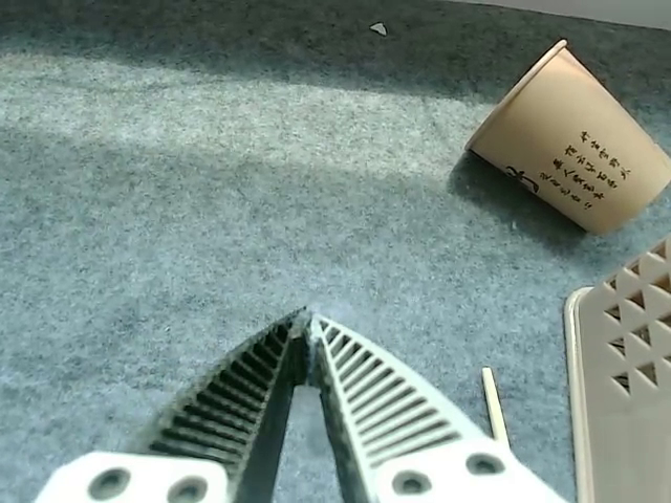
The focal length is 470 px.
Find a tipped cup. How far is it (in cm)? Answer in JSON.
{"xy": [571, 141], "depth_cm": 23.0}
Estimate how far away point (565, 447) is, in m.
0.210
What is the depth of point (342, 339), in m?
0.117
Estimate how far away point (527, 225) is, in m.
0.266
